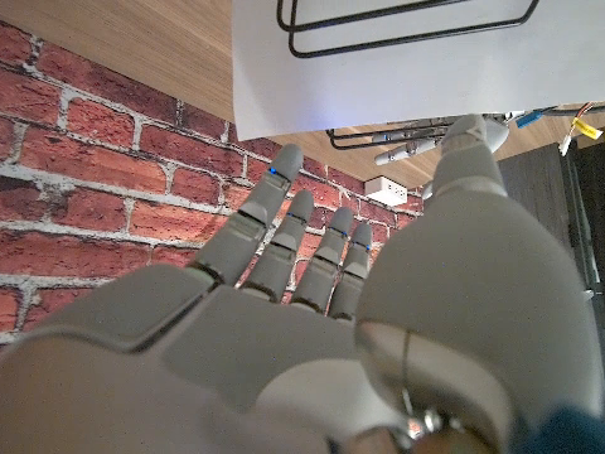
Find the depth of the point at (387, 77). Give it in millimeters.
185 millimeters.
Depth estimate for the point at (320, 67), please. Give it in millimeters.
200 millimeters.
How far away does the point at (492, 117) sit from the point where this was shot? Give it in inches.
12.2 inches.
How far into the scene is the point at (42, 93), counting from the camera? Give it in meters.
0.479 meters.
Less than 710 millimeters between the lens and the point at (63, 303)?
Yes.
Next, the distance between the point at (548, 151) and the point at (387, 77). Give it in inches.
77.4 inches.
